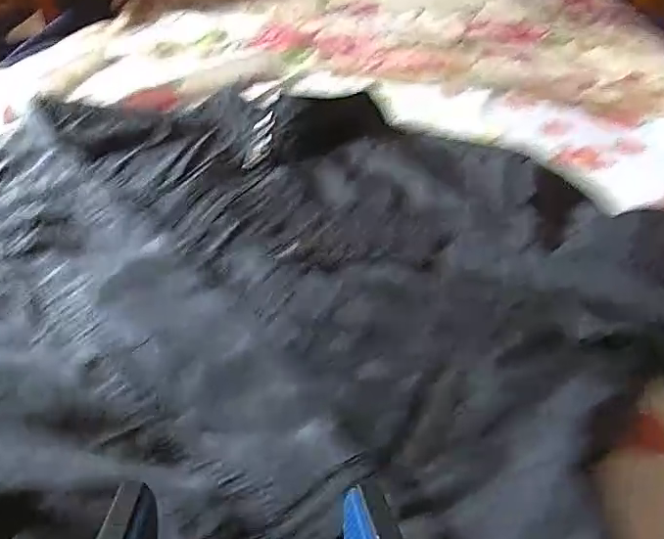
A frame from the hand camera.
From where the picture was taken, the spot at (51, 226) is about 357 millimetres away.
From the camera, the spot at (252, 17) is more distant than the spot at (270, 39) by 207 millimetres.
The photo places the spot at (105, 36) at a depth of 1090 millimetres.
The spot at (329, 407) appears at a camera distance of 218 millimetres.
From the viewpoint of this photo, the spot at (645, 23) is 1267 millimetres away.
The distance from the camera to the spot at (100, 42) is 1045 millimetres.
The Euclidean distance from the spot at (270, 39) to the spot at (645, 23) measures 973 millimetres.
